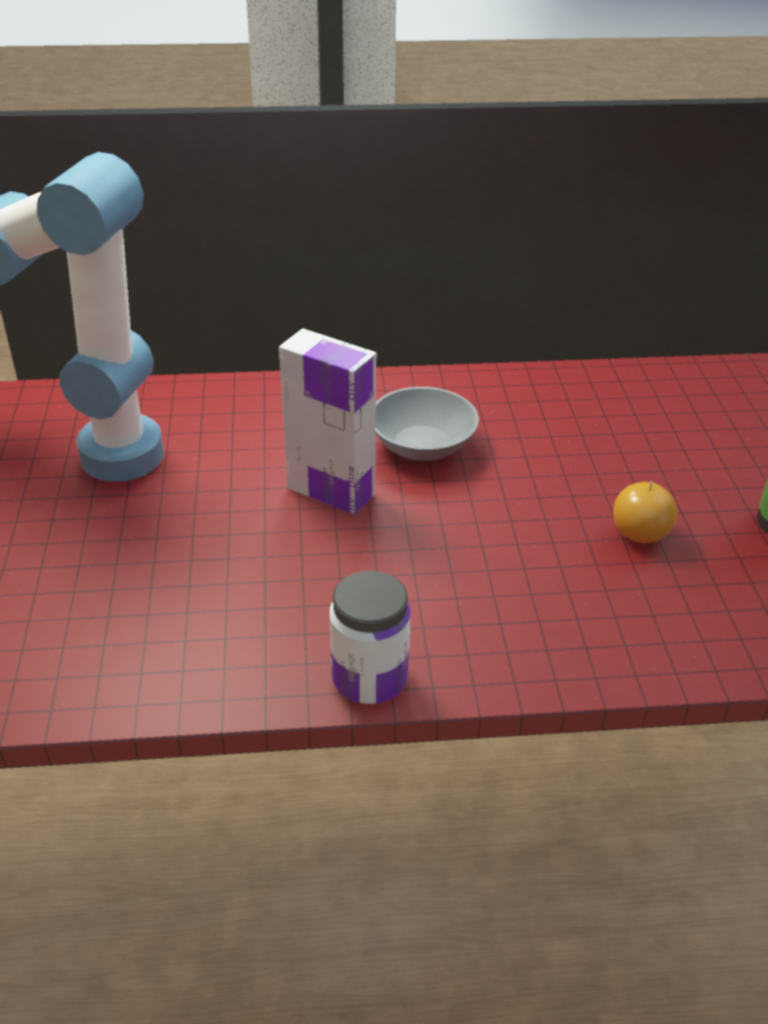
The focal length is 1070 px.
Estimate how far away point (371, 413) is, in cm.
108.6
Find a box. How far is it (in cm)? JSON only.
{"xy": [329, 419], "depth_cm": 107.4}
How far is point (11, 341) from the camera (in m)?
1.619
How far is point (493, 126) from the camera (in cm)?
147.4
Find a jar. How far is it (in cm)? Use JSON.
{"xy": [369, 636], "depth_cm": 88.0}
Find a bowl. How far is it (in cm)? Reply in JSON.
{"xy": [424, 422], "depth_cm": 125.7}
